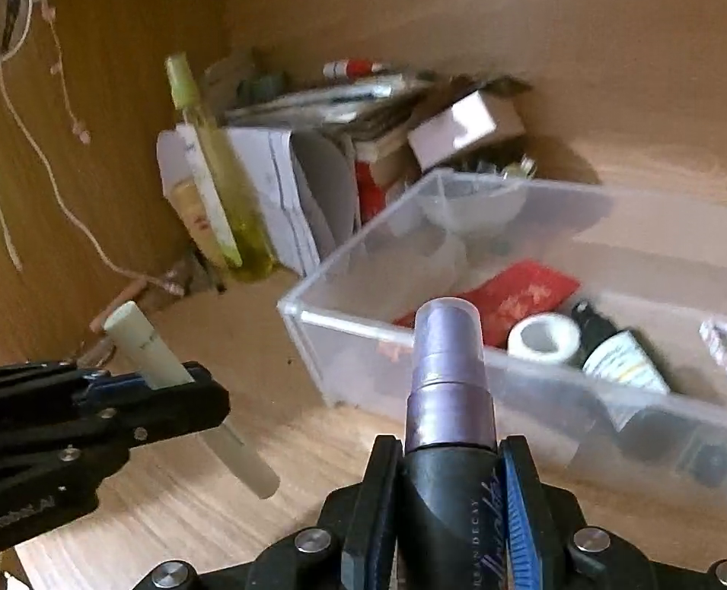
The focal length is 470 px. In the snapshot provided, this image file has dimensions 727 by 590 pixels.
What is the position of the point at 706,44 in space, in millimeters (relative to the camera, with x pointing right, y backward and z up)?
(237, -240, 195)

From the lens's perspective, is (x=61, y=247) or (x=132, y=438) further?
(x=61, y=247)

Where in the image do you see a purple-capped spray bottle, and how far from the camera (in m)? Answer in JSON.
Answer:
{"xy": [454, 432], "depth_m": 0.103}

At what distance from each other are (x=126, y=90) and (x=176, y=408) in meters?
0.427

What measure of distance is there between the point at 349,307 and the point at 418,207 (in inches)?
3.61

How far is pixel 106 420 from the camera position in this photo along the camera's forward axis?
0.130m

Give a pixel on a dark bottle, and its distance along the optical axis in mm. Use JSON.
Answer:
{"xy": [622, 356], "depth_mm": 189}

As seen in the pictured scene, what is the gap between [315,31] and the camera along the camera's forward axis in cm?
43.9

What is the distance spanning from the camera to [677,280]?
0.250 m

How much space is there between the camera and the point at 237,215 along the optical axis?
404mm

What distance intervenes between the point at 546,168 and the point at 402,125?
0.134 metres

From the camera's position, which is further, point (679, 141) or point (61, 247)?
point (61, 247)

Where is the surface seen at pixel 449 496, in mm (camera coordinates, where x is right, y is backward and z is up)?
(17, -93, -43)

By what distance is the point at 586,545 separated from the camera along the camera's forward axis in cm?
6.5

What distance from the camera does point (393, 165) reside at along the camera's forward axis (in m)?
0.376

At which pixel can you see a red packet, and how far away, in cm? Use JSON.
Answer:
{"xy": [523, 299], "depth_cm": 28.2}

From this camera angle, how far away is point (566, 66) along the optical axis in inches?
12.67

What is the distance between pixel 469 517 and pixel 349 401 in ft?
0.602

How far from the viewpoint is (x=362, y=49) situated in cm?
42.3

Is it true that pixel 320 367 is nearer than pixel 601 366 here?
No
